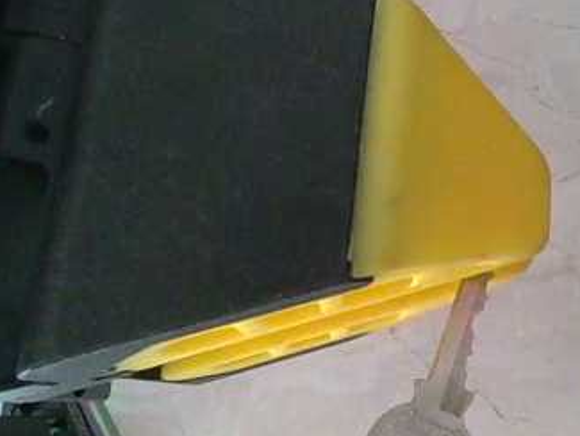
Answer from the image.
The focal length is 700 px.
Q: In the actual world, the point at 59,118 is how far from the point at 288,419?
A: It's about 20.6 centimetres.
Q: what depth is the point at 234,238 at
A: Roughly 7.7 centimetres.
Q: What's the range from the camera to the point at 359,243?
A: Roughly 7.4 centimetres from the viewpoint.
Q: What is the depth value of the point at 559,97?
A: About 19.8 centimetres.
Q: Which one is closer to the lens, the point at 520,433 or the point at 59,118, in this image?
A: The point at 59,118 is in front.
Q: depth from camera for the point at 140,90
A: Maybe 8.0 centimetres.
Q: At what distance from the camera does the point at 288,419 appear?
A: The point at 288,419 sits about 27.0 centimetres away.
